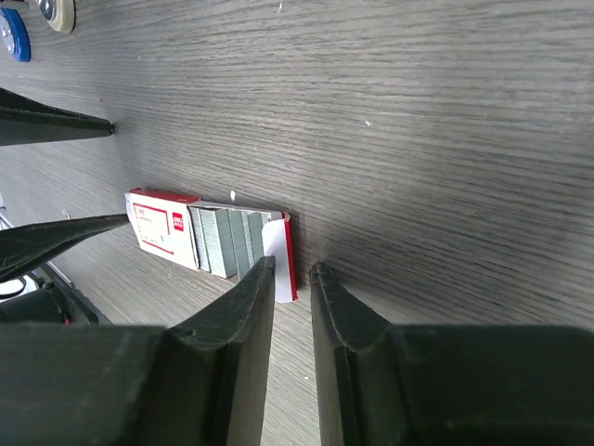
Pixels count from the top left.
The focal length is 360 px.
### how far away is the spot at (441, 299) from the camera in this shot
approx. 0.119 meters

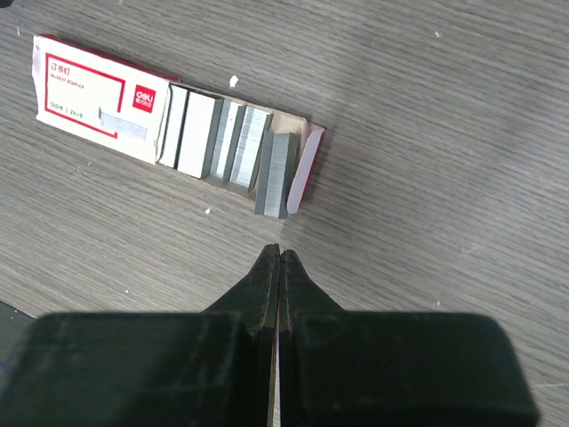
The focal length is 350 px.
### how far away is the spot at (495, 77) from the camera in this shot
approx. 0.126 meters

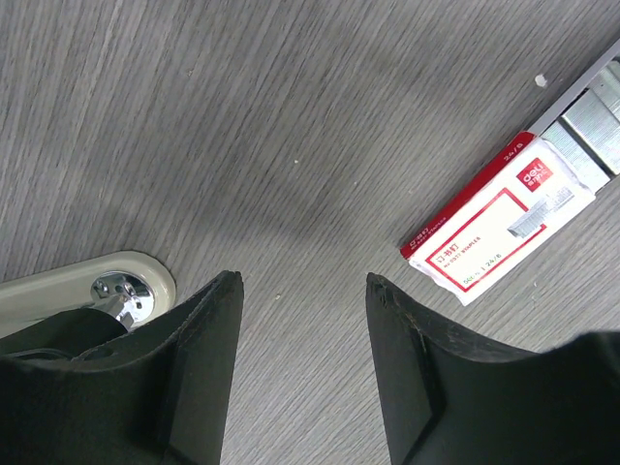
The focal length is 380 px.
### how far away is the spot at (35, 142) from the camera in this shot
approx. 0.150 meters

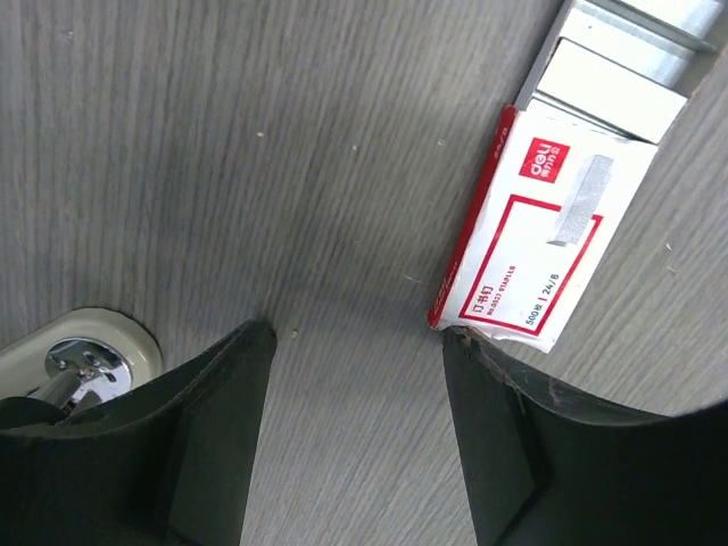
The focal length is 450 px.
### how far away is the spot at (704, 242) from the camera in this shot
approx. 0.136 meters

